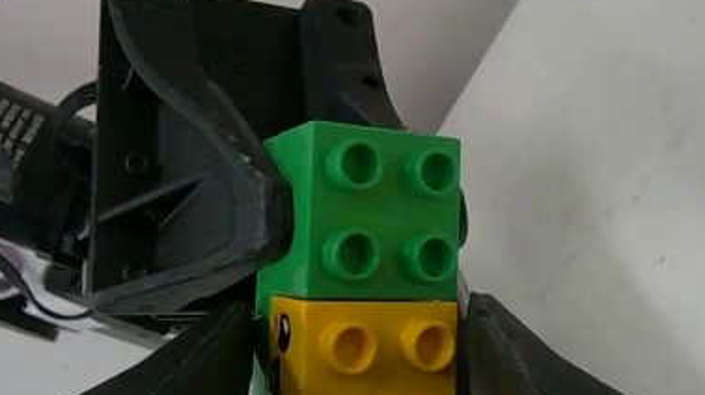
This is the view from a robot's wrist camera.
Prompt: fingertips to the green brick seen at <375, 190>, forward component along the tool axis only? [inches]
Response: 0.4 inches.

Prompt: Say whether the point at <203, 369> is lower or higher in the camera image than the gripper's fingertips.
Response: Lower.

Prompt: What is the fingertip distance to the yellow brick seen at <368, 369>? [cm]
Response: 1.9 centimeters.

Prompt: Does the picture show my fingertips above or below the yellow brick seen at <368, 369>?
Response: Above.

